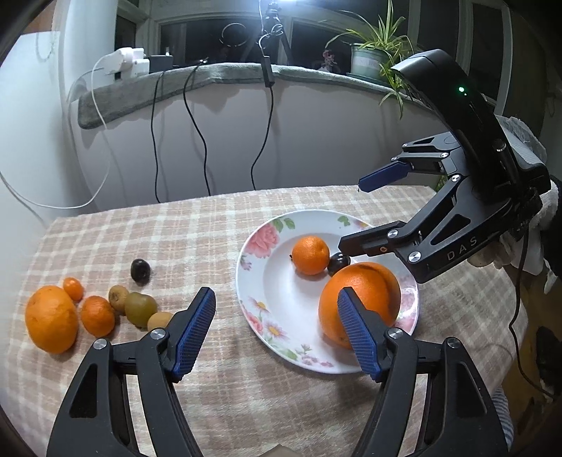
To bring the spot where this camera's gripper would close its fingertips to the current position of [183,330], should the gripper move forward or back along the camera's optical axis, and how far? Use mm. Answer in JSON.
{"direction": "back", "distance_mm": 53}

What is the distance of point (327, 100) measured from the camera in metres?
0.416

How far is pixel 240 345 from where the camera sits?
0.165m

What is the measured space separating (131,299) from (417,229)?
0.746 ft

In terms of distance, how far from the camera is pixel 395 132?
0.508 m

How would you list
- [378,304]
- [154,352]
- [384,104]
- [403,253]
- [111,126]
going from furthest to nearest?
[384,104], [111,126], [378,304], [403,253], [154,352]

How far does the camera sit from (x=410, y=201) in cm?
36.4

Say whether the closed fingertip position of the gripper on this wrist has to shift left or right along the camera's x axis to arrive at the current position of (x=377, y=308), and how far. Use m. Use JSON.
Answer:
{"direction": "right", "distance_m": 0.068}

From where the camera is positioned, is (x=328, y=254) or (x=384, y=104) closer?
(x=328, y=254)

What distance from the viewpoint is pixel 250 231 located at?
268 mm

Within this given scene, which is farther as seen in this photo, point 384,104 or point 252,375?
point 384,104

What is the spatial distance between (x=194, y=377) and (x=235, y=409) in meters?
0.043

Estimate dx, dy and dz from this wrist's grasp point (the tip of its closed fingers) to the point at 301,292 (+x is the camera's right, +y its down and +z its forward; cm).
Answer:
(2.4, 2.3, 7.5)

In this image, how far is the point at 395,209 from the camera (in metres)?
0.338

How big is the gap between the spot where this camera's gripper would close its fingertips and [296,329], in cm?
6.0

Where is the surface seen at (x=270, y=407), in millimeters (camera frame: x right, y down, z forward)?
(-5, 132, 126)

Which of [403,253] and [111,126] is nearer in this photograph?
[403,253]

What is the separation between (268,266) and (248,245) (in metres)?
0.028

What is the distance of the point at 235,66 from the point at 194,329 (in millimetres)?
436

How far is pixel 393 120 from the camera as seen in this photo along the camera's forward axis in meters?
0.480

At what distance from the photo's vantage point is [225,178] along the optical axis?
19.56 inches

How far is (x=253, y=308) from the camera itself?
0.533 ft

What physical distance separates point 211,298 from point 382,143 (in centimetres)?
61.3

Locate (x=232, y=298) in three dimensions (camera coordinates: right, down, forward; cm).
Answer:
(-4.3, 6.2, 19.9)

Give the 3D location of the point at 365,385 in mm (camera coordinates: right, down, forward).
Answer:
(75, 128, 139)

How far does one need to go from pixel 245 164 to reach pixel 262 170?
0.045 meters

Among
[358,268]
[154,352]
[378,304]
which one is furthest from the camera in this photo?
[358,268]
